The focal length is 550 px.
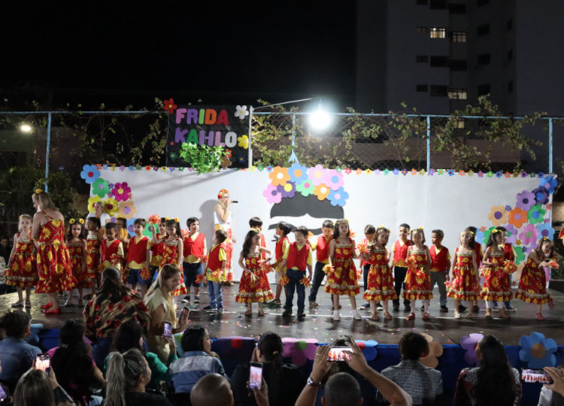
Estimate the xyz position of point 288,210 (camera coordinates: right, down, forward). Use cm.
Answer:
(13, 14, 1076)

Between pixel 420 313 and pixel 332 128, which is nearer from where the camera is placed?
pixel 420 313

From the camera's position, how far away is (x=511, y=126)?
1086 cm

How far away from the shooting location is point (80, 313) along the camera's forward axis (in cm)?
773

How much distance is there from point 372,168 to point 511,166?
8.35 metres

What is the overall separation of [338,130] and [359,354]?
27.0 feet

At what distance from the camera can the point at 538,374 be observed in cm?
338

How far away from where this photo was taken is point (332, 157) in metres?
11.8

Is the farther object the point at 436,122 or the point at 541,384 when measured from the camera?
the point at 436,122

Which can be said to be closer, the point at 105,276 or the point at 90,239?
the point at 105,276

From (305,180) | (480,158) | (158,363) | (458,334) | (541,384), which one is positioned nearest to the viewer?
(158,363)

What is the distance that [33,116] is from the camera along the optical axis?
11.4 meters

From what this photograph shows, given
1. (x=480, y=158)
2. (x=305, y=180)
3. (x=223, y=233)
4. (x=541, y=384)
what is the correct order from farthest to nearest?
(x=480, y=158), (x=305, y=180), (x=223, y=233), (x=541, y=384)

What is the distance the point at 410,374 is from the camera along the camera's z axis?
11.2ft

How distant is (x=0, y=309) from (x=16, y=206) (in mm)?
5488

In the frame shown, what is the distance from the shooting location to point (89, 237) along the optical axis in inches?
354

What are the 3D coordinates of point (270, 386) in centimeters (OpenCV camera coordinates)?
(-8, 120, 356)

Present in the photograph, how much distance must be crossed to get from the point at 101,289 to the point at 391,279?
4464 millimetres

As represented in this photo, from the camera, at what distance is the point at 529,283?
802 centimetres

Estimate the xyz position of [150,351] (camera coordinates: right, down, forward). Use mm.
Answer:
(-1085, 1221, 4488)

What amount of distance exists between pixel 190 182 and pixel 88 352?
7.15m

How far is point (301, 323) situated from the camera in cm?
722

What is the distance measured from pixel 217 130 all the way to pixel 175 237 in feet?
9.90
